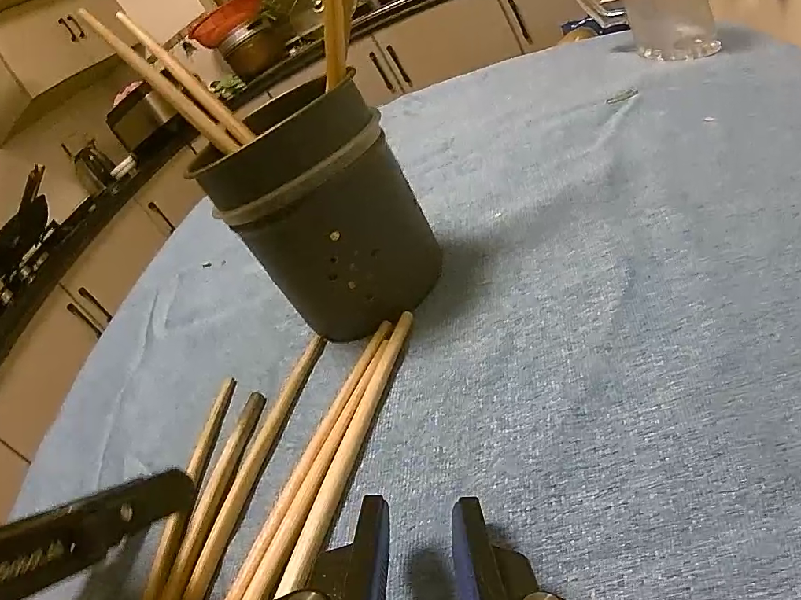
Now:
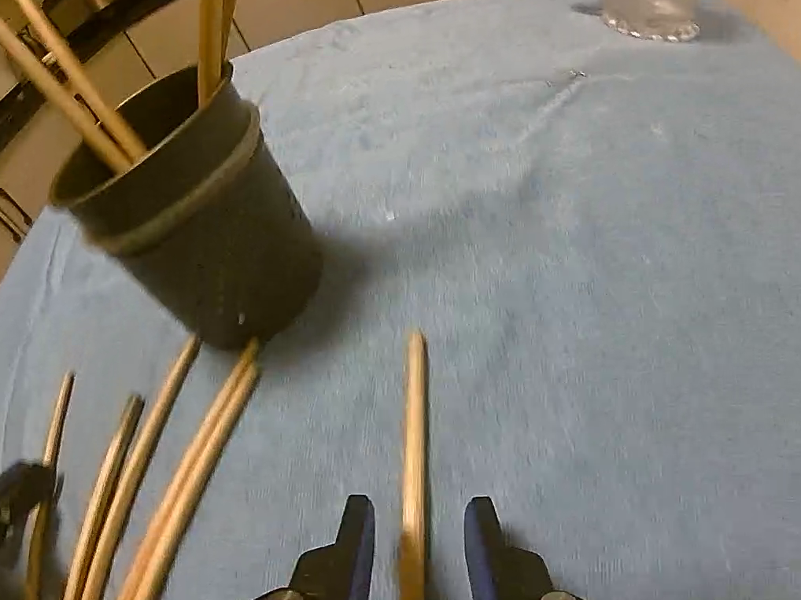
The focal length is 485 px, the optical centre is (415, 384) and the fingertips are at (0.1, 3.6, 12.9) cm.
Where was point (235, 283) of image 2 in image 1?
[367, 253]
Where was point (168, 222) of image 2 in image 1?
[304, 185]
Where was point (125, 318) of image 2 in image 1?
[239, 343]
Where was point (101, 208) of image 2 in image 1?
[234, 177]
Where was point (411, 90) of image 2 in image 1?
[488, 130]
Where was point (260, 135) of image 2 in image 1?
[378, 130]
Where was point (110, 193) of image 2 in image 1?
[243, 160]
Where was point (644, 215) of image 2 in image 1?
[720, 178]
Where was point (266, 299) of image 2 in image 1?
[395, 276]
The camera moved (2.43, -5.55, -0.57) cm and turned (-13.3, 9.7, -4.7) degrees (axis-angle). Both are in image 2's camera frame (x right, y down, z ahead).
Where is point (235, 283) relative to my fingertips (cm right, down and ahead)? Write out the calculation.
Same point in image 1: (367, 253)
Lens distortion: small
Corrected for the turn = (367, 253) rotated by (13.3, -9.7, 4.7) degrees = (290, 107)
Shift in y = 107 - 283 = -176 px
Pixels from centre = 107 - 384 = -277 px
Depth = (focal length · move down - pixels from centre · move ahead) / shift = (485 · (-5.55) - (-277) · (-0.57)) / (-176) = (-2691.75 - 157.89) / (-176) = -2849.64 / (-176) = 16.2 cm
Right of the camera ≈ -6.4 cm
Down from the camera ≈ -3.6 cm
From the fingertips = (right, down, depth) - fingertips = (-6.4, -3.6, 16.2) - (0.1, 3.6, 12.9) = (-6.5, -7.2, 3.3) cm
Between the fingers? no
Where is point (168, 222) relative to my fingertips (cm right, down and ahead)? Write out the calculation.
Same point in image 1: (304, 185)
Lens distortion: large, but it has little effect on this depth
Corrected for the turn = (304, 185) rotated by (13.3, -9.7, 4.7) degrees = (215, 5)
Shift in y = 5 - 222 = -217 px
Pixels from centre = 5 - 384 = -379 px
Depth = (focal length · move down - pixels from centre · move ahead) / shift = (485 · (-5.55) - (-379) · (-0.57)) / (-217) = (-2691.75 - 216.03) / (-217) = -2907.78 / (-217) = 13.4 cm
Right of the camera ≈ -7.9 cm
Down from the camera ≈ -5.2 cm
From the fingertips = (right, down, depth) - fingertips = (-7.9, -5.2, 13.4) - (0.1, 3.6, 12.9) = (-8.0, -8.8, 0.5) cm
Between the fingers? no
